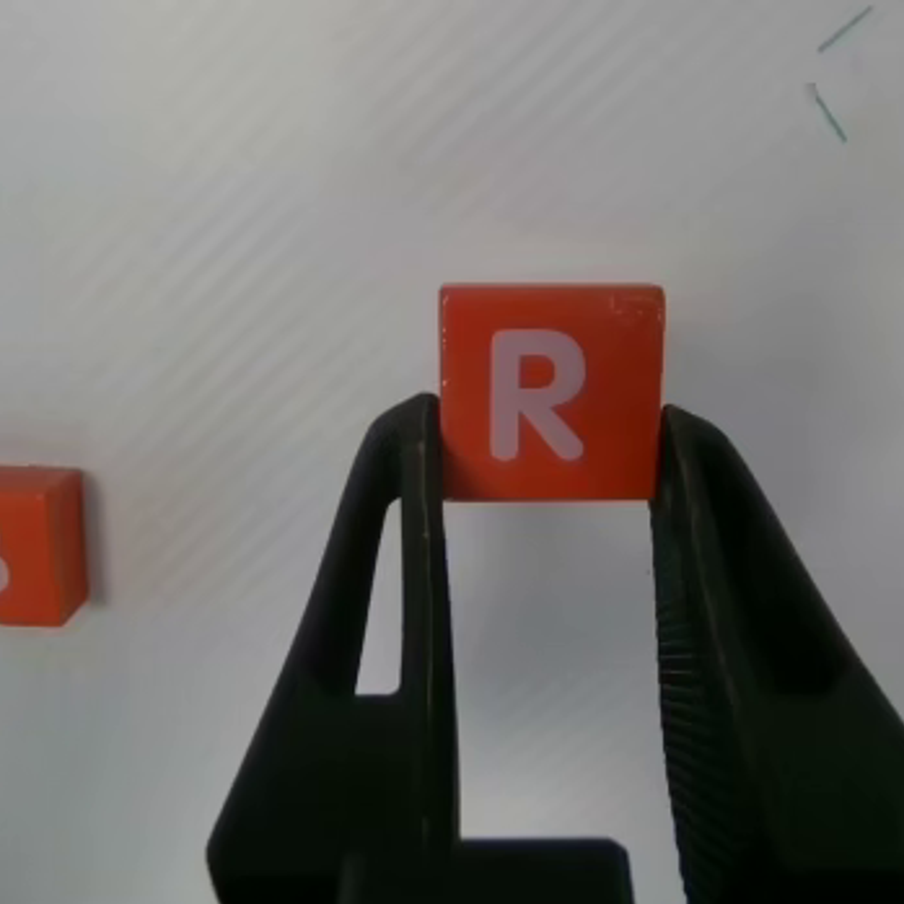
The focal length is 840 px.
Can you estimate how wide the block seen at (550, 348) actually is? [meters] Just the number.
0.029
